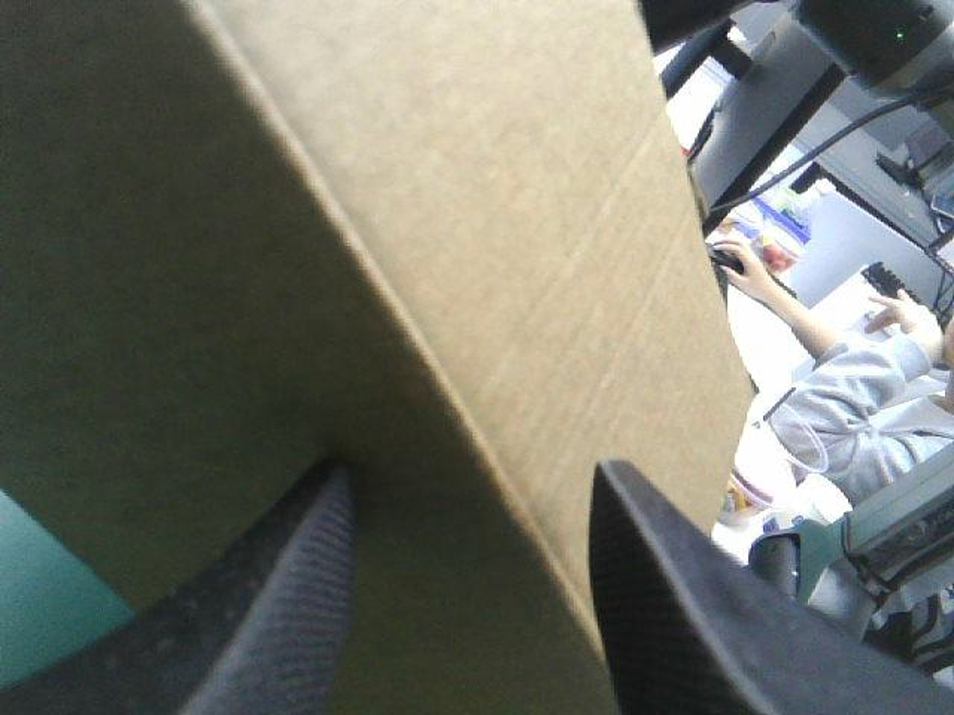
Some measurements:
[request] If we only count the gripper's forward direction, how far is the brown board at x=446, y=268 from the fingertips?
[reply] 0.9 cm.
[request] Sideways and up-down adjustment to point the claw at the brown board at x=446, y=268?
[reply] Left: 0.5 cm; up: 3.9 cm.
